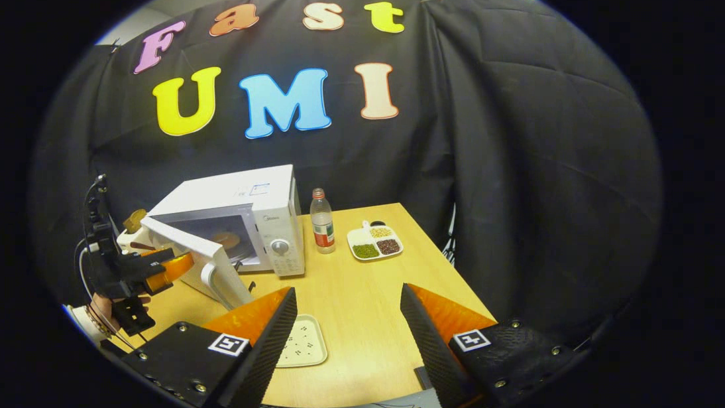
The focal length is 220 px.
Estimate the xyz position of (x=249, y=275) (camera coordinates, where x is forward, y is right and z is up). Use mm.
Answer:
(503, -314, -232)

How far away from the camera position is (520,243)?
62.1cm

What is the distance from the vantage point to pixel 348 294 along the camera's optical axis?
0.476 meters

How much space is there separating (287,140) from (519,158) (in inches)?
32.16

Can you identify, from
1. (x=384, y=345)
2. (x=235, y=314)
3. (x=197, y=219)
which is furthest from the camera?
(x=197, y=219)

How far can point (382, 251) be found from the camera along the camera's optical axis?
60.9 cm

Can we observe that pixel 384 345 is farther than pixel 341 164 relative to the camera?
No

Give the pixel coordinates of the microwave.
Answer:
(238, 223)

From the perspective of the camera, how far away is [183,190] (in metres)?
0.486

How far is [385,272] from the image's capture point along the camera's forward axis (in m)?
0.547

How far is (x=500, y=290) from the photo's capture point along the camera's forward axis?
0.700 metres

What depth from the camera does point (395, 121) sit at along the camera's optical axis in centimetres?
75.9

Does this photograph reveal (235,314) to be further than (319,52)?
No

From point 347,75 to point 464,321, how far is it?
82.2cm

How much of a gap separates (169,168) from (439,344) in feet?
3.163

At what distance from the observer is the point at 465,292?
0.460 m

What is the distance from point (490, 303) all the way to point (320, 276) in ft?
2.587

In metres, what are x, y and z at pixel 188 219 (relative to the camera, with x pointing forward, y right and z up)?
(0.395, -0.431, -0.047)
